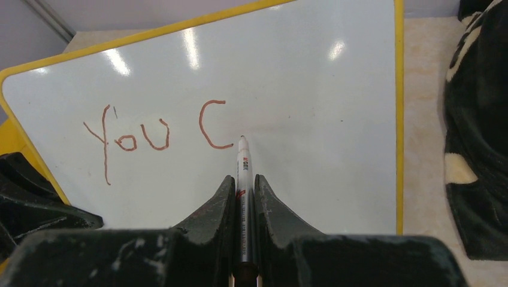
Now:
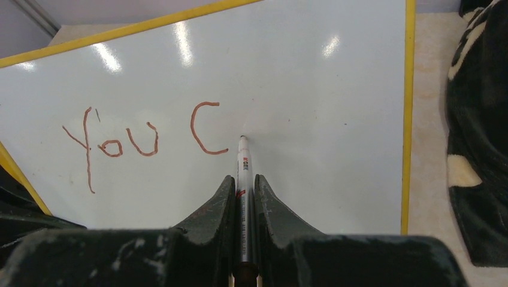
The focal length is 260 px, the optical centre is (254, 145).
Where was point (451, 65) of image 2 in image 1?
[449, 67]
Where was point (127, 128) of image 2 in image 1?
[141, 124]
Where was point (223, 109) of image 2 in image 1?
[229, 107]
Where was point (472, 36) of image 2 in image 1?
[469, 39]
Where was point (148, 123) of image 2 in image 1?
[160, 120]
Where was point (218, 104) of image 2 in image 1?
[225, 102]
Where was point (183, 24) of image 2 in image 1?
[193, 30]
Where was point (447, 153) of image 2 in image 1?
[445, 152]
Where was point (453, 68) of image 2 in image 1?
[450, 70]
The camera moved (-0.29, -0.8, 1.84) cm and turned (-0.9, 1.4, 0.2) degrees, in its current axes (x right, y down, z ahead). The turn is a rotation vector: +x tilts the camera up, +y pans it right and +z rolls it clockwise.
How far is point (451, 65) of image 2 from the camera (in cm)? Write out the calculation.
Match in image 1: (449, 67)
Lens distortion: small
Without the rotation = (449, 67) rotated by (0.9, -1.4, -0.2) degrees = (440, 63)
Shift in x = 440 - 451 = -11 px
Pixels from centre = 440 - 254 = 186 px
Depth = (focal length * move right - pixels from centre * move ahead) / shift = (260 * (-0.29) - 186 * 1.84) / (-11) = (-75.4 - 342.24) / (-11) = -417.64 / (-11) = 38.0 cm
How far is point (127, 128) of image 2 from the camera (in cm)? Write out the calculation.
Match in image 1: (141, 124)
Lens distortion: small
Without the rotation = (141, 124) rotated by (0.9, -1.4, -0.2) degrees = (133, 120)
Shift in y = 120 - 128 = -8 px, too small to triangulate
Estimated depth ≈ 21.3 cm
